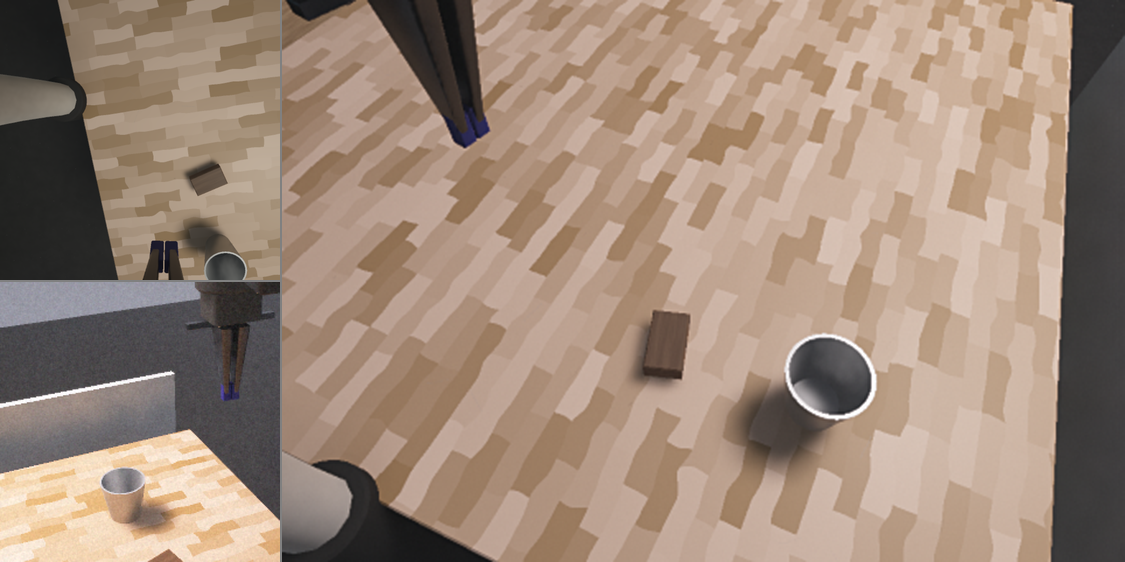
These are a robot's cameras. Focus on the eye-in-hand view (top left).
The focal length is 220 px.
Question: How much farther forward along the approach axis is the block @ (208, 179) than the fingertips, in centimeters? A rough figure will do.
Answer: 29

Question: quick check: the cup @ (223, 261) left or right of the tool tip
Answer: right

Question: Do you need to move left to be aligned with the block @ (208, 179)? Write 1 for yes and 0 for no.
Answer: 0

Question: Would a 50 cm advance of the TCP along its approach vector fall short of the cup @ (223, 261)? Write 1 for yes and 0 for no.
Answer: 0

